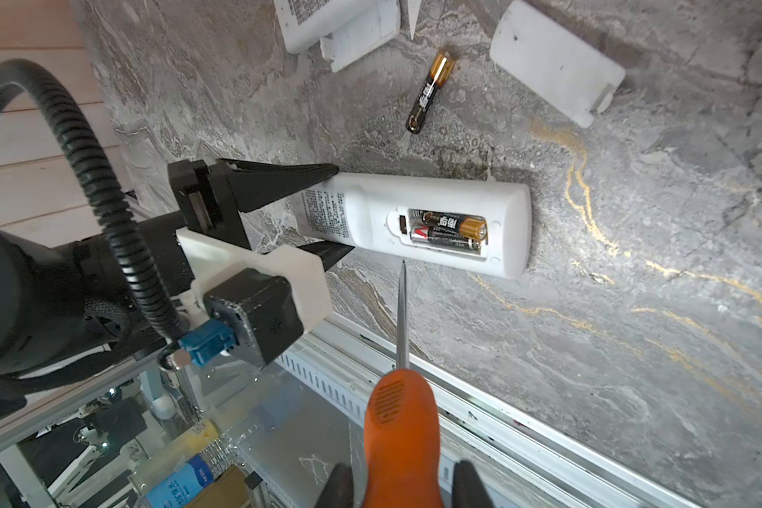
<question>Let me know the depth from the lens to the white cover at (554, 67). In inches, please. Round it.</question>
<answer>6 in.</answer>
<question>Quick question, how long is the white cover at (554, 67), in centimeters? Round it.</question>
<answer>6 cm.</answer>
